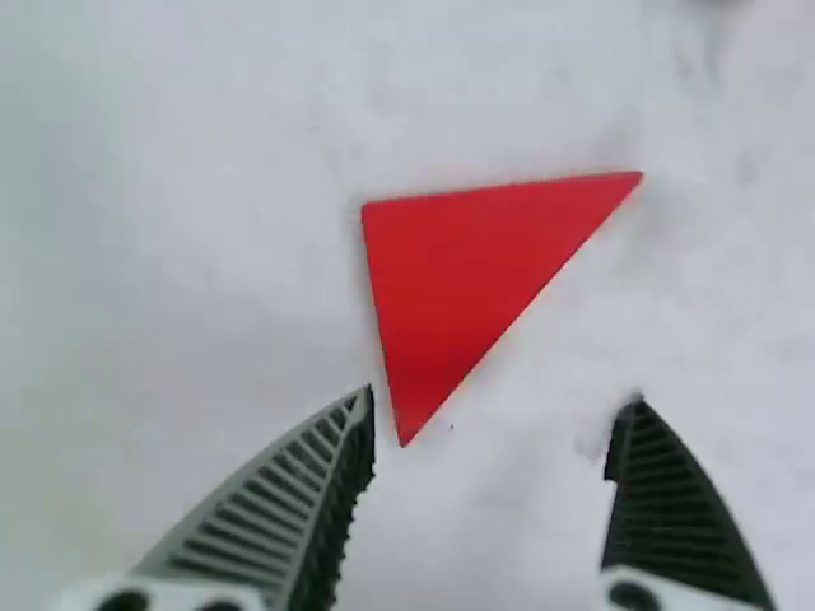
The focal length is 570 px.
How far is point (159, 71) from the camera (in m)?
0.145
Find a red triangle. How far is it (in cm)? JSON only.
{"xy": [478, 275], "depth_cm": 14.8}
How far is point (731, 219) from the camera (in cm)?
14.2
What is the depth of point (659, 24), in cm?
13.0
